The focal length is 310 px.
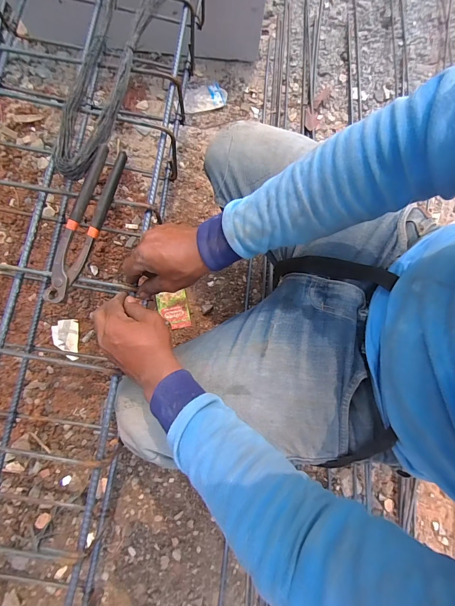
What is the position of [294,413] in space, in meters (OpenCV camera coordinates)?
(0.080, 0.131, 0.374)

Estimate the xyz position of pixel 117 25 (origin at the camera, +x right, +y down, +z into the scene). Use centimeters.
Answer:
(-22.7, -57.5, 64.8)

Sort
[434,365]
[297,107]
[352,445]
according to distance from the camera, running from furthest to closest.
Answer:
[297,107], [352,445], [434,365]

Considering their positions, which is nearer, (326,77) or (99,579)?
(99,579)

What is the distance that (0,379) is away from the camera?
0.65 meters

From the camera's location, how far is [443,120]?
0.22 m

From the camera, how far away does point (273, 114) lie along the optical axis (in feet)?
2.64

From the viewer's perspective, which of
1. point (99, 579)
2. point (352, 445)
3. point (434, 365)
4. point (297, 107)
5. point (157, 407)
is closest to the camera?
point (434, 365)

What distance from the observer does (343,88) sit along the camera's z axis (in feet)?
2.69

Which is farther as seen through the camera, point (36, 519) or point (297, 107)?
point (297, 107)

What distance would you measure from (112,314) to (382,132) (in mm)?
331

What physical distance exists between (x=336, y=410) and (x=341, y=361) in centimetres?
5.8

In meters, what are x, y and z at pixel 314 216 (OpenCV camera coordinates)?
(0.086, -0.085, 0.307)

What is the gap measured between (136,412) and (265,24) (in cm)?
104.3

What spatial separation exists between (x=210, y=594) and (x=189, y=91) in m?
1.12

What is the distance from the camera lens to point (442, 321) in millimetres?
279

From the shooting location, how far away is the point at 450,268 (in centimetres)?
30.4

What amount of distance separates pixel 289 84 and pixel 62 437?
3.281 feet

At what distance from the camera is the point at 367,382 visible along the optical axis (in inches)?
14.71

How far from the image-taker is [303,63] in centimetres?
83.9

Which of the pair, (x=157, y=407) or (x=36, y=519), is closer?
(x=157, y=407)

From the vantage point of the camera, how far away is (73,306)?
0.68 meters

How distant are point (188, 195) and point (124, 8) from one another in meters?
0.37
